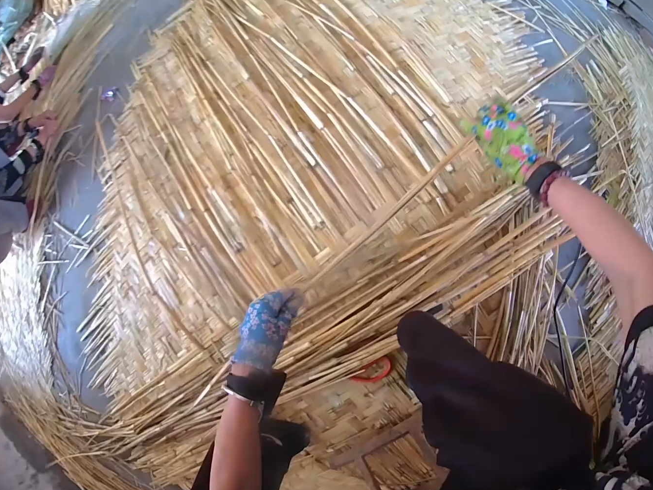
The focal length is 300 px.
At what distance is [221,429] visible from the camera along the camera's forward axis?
30.6cm

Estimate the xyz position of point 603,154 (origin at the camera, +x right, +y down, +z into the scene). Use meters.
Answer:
(0.752, -0.266, 0.534)

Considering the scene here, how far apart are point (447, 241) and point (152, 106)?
2.701ft

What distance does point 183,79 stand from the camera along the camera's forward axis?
669 millimetres

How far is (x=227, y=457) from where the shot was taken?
0.924 ft

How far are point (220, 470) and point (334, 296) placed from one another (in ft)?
1.335

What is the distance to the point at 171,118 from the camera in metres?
0.678

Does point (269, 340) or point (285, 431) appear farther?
point (285, 431)

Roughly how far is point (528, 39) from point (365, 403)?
42.94 inches

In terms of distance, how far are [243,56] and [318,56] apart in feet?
0.660

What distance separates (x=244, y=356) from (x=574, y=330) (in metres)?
0.766

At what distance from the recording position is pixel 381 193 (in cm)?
60.1

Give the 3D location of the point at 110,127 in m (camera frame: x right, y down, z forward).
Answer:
(-0.670, -0.357, 0.690)

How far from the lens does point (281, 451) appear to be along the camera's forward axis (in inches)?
21.21

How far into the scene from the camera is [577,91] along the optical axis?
55.2 centimetres

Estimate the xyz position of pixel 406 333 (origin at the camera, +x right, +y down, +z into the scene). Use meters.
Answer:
(0.127, 0.143, 0.458)

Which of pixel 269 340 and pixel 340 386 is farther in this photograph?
pixel 340 386

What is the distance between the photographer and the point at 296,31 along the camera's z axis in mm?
634

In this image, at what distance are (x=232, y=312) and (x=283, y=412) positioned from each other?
0.273m

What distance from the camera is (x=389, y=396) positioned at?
0.606 metres
